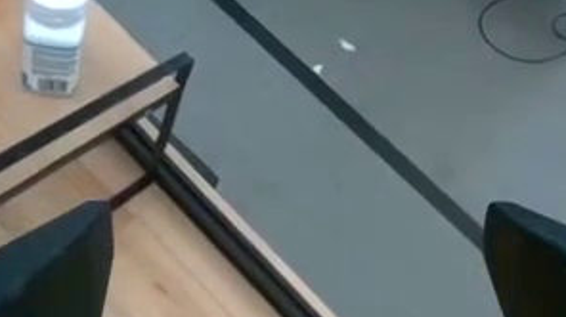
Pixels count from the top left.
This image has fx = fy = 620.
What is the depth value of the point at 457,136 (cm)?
About 202.0 centimetres.
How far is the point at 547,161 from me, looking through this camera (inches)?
About 83.0 inches.
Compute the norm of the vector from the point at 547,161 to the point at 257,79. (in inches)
About 40.0 inches.
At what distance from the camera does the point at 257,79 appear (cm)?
About 185.3 centimetres.
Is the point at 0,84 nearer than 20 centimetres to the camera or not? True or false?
False.
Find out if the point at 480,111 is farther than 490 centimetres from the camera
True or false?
False.
